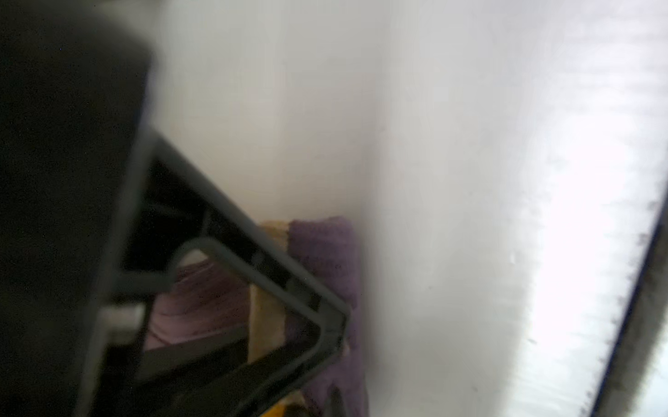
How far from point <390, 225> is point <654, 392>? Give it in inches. Somewhere around 3.2 inches.
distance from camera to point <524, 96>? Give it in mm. 87 millimetres from the camera.
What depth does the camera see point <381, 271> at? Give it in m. I'd estimate 0.109 metres.
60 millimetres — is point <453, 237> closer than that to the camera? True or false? False.
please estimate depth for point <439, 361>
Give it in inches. Looks like 4.2 inches.
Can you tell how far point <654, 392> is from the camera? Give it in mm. Its depth is about 84 millimetres.
